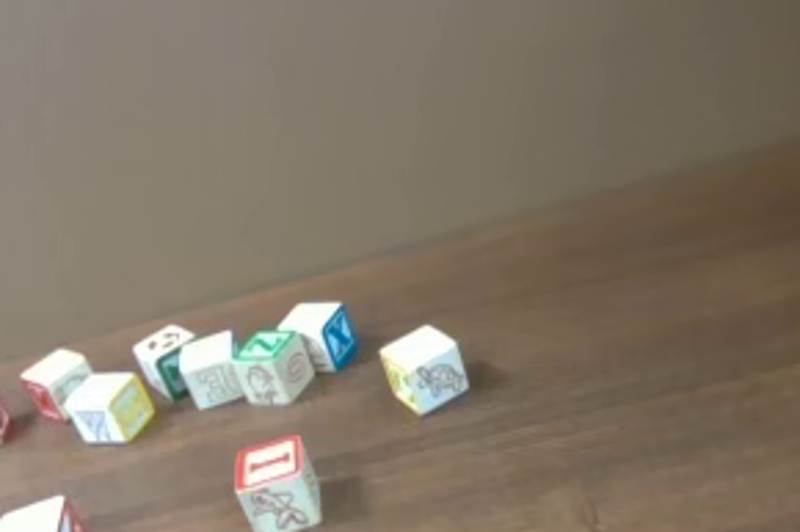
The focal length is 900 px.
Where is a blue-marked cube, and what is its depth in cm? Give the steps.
Location: (315, 321)
Edges: (300, 303), (349, 359)
Apparent span = sqrt((349 - 300)^2 + (359 - 303)^2) = 74 px
Real span ≈ 4.3 cm
Distance = focal length * real span / apparent span = 900 * 4.3 / 74 = 52.3 cm
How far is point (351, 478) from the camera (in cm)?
42.3
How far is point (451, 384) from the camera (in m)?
0.45
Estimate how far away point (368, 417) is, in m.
0.46
